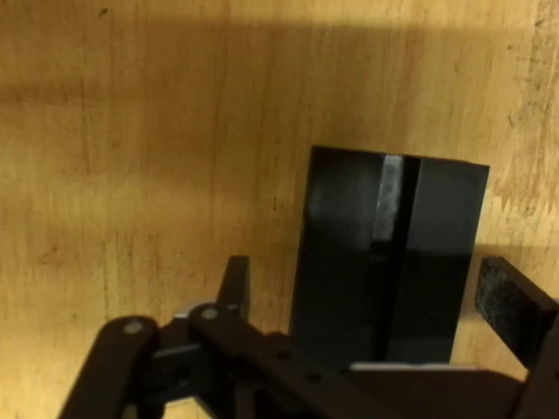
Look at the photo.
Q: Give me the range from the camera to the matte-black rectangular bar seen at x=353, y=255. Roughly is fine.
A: 16 centimetres.
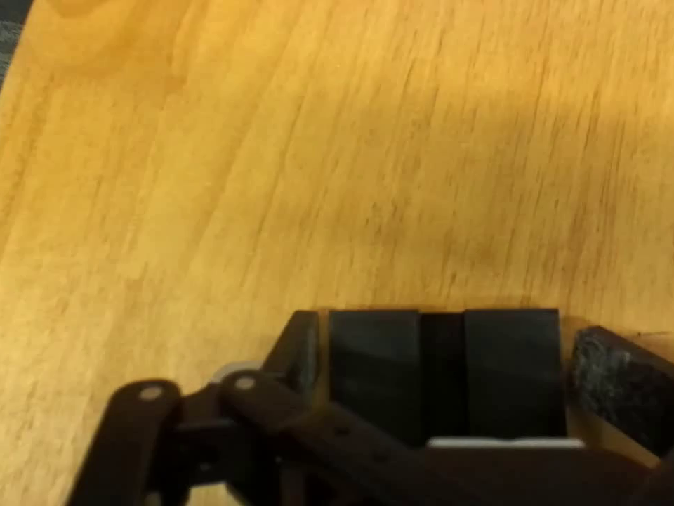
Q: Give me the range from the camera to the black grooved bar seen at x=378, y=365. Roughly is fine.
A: 14 centimetres.
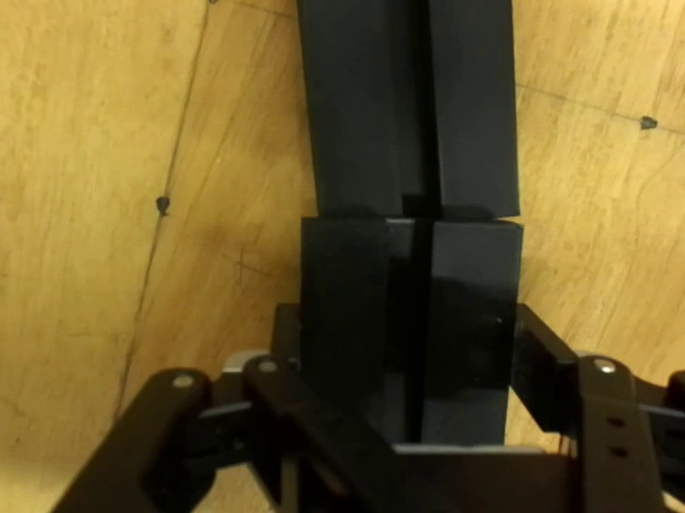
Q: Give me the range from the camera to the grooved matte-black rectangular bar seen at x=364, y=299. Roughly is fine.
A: 15 centimetres.
